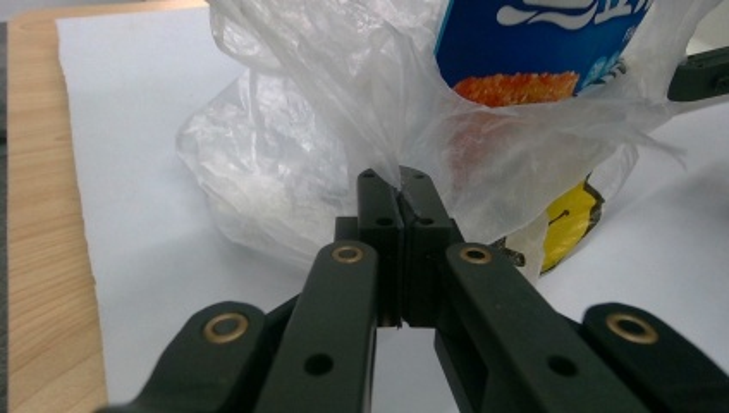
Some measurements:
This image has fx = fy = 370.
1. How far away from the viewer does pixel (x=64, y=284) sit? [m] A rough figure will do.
around 0.20 m
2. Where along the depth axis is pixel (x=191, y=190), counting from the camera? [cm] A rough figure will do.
around 23 cm
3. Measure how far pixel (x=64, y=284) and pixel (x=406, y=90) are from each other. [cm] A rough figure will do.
around 21 cm
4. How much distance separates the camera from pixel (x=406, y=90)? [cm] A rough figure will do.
around 12 cm
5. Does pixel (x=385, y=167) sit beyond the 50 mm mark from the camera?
yes
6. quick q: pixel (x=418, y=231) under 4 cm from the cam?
no
